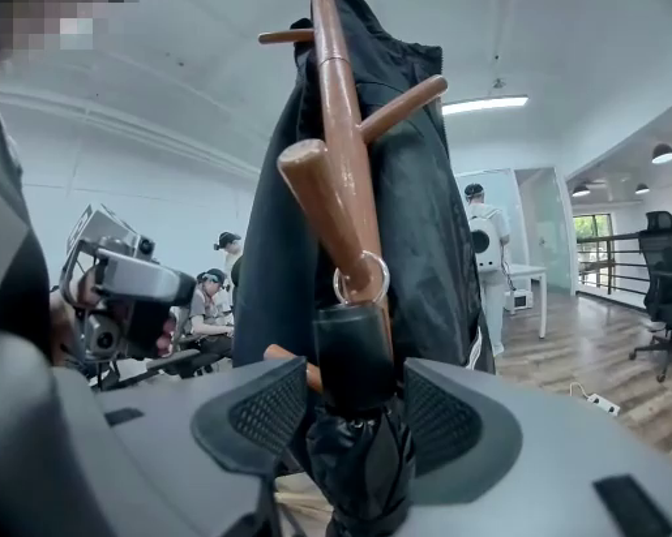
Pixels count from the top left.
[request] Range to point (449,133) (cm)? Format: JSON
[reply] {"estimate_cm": 285}
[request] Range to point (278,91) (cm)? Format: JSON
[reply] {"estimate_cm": 229}
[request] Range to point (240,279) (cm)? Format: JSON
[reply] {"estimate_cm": 24}
